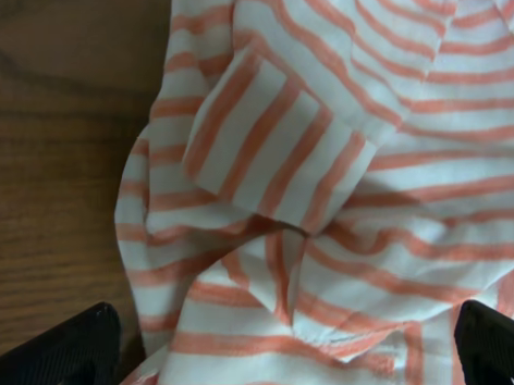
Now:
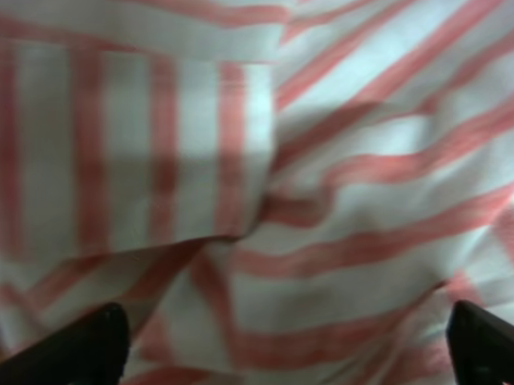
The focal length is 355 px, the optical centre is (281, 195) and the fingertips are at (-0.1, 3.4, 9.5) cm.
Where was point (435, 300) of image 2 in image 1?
[398, 334]
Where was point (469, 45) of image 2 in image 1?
[489, 201]
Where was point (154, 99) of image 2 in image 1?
[308, 133]
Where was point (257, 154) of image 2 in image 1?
[341, 194]
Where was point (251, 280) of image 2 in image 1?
[316, 264]
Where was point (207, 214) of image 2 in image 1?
[300, 213]
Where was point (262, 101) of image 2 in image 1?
[363, 166]
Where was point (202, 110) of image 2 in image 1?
[329, 153]
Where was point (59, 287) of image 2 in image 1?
[179, 203]
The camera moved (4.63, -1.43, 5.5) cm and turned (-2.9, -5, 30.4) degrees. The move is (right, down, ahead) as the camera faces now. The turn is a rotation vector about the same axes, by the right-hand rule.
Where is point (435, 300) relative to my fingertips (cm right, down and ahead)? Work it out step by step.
In image 1: (398, 334)
Lens distortion: small
Without the rotation = (398, 334) rotated by (2.9, 5, -30.4) degrees = (482, 232)
Parallax in y = 232 − 300 = -68 px
Pixels from centre = 232 − 195 = 37 px
Depth = (focal length × move down − pixels from centre × move ahead) ÷ parallax = (355 × (-1.43) − 37 × 5.5) ÷ (-68) = (-507.65 − 203.5) ÷ (-68) = -711.15 ÷ (-68) = 10.5 cm
Right of the camera = (x − centre x) × depth ÷ focal length = (435 − 281) × 10.5 ÷ 355 = 4.6 cm
Down from the camera = (y − centre y) × depth ÷ focal length = (300 − 195) × 10.5 ÷ 355 = 3.1 cm
From the fingertips = (right, down, depth) − fingertips = (4.6, 3.1, 10.5) − (-0.1, 3.4, 9.5) = (4.7, -0.3, 1.0) cm
Between the fingers? maybe
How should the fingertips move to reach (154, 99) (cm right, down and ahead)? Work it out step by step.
In image 1: (308, 133)
Lens distortion: small
Without the rotation = (308, 133) rotated by (2.9, 5, -30.4) degrees = (298, 101)
Parallax in x = 298 − 154 = 144 px
Pixels from centre = 298 − 281 = 17 px
Depth = (focal length × move right − pixels from centre × move ahead) ÷ parallax = (355 × 4.63 − 17 × 5.5) ÷ 144 = (1643.65 − 93.5) ÷ 144 = 1550.15 ÷ 144 = 10.8 cm
Right of the camera = (x − centre x) × depth ÷ focal length = (154 − 281) × 10.8 ÷ 355 = -3.9 cm
Down from the camera = (y − centre y) × depth ÷ focal length = (99 − 195) × 10.8 ÷ 355 = -2.9 cm
From the fingertips = (right, down, depth) − fingertips = (-3.9, -2.9, 10.8) − (-0.1, 3.4, 9.5) = (-3.8, -6.3, 1.3) cm
Between the fingers? no
